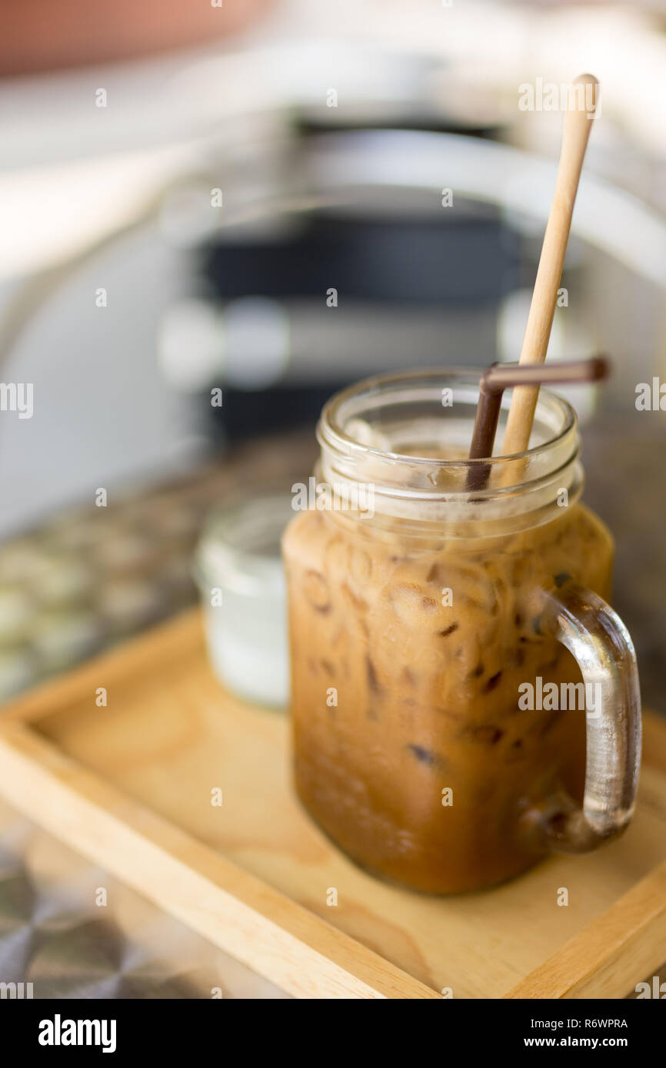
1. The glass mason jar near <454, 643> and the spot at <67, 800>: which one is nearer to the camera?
the glass mason jar near <454, 643>
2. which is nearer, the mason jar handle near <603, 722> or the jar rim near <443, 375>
the mason jar handle
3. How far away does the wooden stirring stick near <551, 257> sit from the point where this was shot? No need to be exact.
38 cm
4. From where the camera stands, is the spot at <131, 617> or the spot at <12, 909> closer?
the spot at <12, 909>
